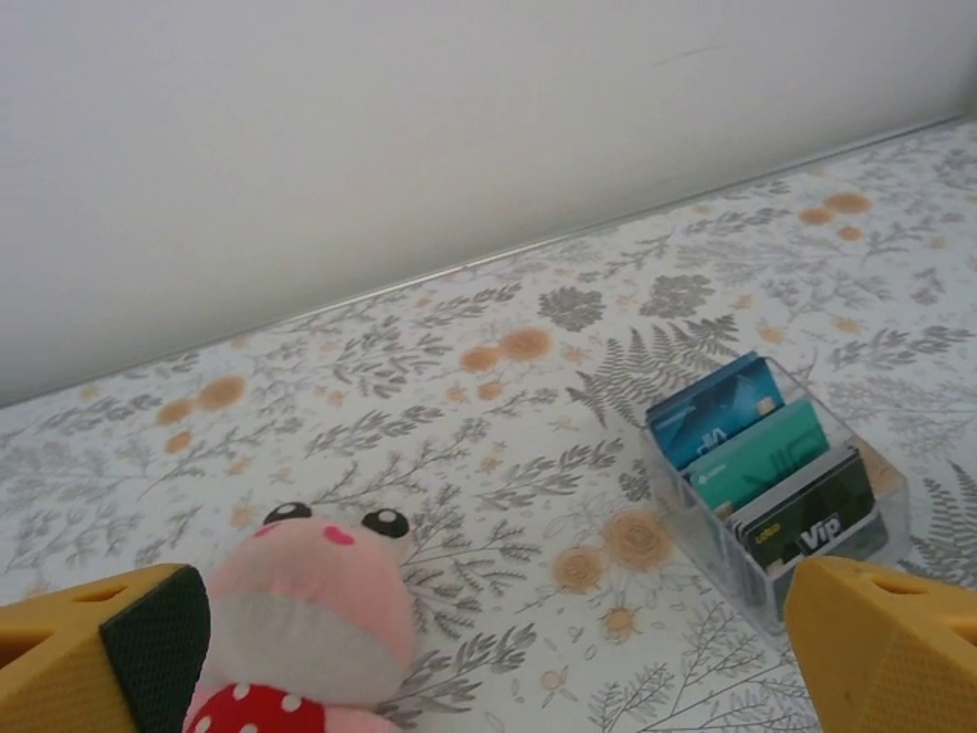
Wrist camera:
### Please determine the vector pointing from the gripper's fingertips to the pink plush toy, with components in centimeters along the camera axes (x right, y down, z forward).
[-8.0, 9.4, 17.9]

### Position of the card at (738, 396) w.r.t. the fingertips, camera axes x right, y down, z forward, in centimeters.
[14.9, -1.8, 25.9]

